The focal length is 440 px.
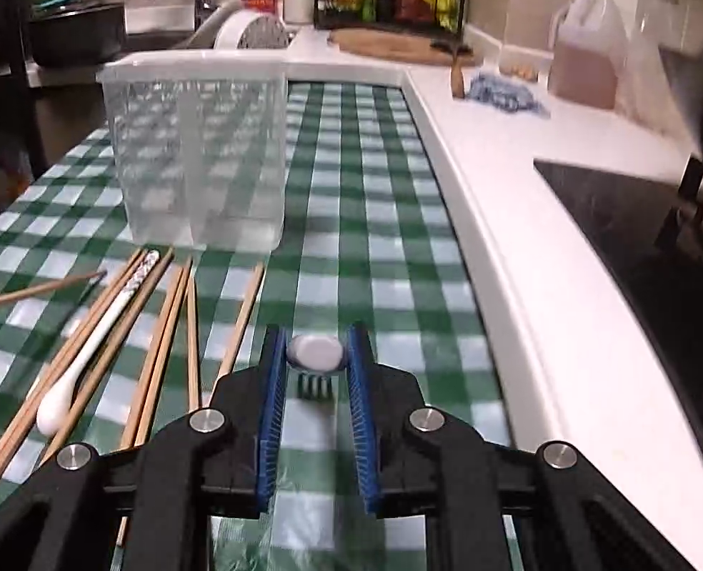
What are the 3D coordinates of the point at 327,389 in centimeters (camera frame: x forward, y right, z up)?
(27.0, -1.4, -6.6)

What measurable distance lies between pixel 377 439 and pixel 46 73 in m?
0.99

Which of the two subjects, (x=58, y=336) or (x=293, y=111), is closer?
(x=58, y=336)

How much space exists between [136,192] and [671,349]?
42.6cm

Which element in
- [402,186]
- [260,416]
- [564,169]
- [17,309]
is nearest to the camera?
[260,416]

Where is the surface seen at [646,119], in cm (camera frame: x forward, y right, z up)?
(64.0, 56.1, 28.4)

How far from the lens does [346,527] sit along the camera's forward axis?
203 millimetres

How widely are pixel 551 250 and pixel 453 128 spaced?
0.790 ft

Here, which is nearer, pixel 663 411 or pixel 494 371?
pixel 663 411

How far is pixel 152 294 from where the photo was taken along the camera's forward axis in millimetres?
314

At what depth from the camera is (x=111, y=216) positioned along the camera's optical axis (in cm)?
38.7

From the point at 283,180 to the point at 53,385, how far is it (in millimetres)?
232

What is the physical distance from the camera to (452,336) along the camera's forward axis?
312 mm

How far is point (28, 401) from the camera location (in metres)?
0.22

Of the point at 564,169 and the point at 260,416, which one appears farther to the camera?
the point at 564,169

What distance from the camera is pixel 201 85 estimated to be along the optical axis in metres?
0.28

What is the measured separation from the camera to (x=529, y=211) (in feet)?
1.16

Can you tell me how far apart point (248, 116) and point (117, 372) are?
20.3 centimetres

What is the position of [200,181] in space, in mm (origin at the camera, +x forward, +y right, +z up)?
(331, -121, 82)

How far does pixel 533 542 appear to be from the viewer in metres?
0.07

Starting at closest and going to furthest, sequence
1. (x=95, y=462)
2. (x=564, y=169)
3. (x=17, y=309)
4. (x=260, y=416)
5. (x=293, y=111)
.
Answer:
(x=95, y=462), (x=260, y=416), (x=17, y=309), (x=564, y=169), (x=293, y=111)

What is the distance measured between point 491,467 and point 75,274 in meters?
0.36

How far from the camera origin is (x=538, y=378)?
0.22 meters
